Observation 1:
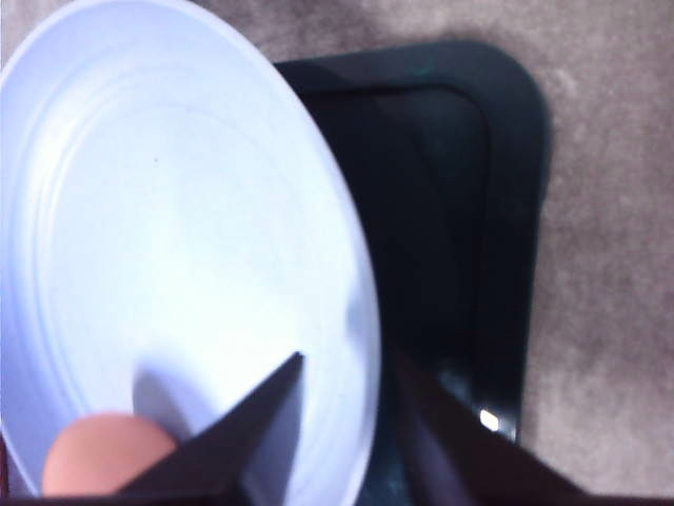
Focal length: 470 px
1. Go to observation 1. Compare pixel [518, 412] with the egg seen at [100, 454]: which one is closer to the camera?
pixel [518, 412]
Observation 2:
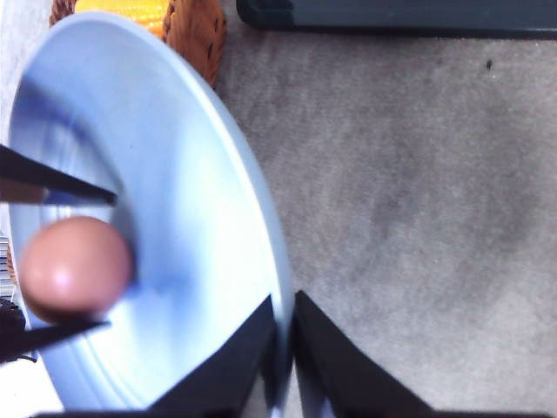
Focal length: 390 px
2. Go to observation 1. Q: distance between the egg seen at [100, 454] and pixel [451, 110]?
0.150 m
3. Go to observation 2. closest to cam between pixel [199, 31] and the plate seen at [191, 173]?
the plate seen at [191, 173]
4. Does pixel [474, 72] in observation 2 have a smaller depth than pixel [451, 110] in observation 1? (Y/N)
N
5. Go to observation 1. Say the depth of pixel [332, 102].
0.134 m
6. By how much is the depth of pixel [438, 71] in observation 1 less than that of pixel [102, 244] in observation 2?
0.064 m
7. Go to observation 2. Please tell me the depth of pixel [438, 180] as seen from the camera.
0.192 m
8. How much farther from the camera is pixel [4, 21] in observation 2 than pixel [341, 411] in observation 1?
0.523 m
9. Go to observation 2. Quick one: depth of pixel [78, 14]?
0.137 m
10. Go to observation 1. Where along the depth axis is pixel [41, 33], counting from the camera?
0.151 m
